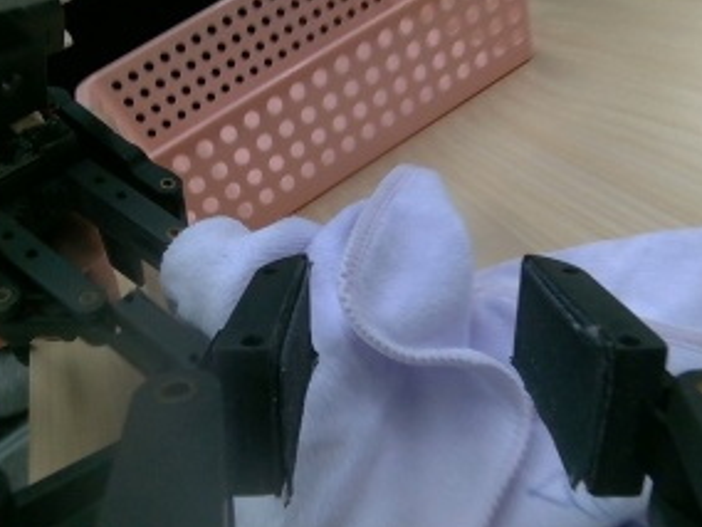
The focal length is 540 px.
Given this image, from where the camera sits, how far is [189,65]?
18.29 inches

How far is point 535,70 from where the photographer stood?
0.360 metres

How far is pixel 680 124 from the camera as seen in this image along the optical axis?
0.896 feet

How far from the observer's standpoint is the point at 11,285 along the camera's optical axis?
15.8cm

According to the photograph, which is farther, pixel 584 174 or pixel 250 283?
pixel 584 174

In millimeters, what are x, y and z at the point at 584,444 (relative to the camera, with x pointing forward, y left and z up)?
(75, -33, -26)

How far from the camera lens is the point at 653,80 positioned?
306mm

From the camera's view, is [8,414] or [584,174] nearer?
[584,174]

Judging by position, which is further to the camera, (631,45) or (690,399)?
(631,45)

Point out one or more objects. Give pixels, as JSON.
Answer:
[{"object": "towel", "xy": [401, 303]}]

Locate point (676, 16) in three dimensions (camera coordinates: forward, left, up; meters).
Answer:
(0.342, -0.212, 0.161)

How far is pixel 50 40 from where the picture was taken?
17.0 cm

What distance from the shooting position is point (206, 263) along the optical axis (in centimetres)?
16.4

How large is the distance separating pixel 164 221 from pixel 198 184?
0.126m

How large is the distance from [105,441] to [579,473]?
0.257 m

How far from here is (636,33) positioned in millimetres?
345

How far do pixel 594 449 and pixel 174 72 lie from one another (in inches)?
18.47

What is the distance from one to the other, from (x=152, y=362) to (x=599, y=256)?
18.0 cm
